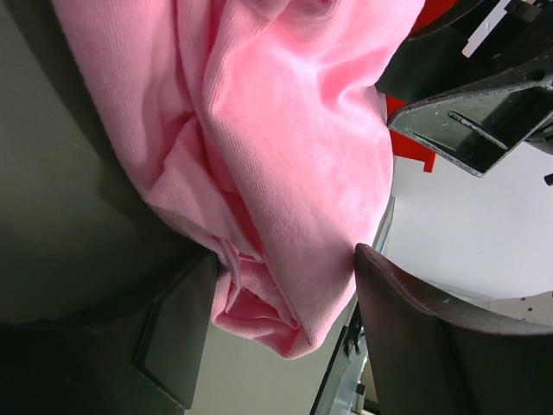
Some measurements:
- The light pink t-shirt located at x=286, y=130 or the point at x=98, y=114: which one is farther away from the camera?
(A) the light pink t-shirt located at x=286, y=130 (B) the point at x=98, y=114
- (A)
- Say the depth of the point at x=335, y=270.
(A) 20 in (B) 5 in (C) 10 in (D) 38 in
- (B)
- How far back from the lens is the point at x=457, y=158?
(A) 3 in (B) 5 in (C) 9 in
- (C)
